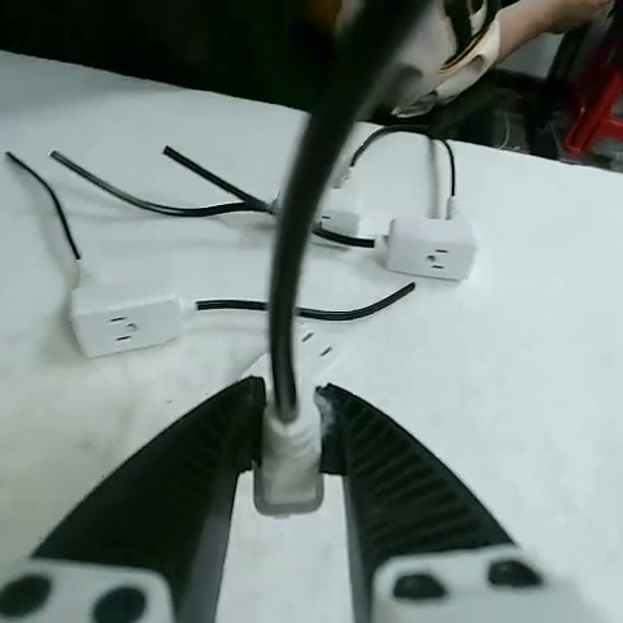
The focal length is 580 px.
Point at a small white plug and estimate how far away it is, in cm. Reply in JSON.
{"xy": [425, 247], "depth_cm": 32.8}
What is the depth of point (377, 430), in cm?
11.5
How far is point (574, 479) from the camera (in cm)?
26.6
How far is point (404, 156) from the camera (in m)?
0.428
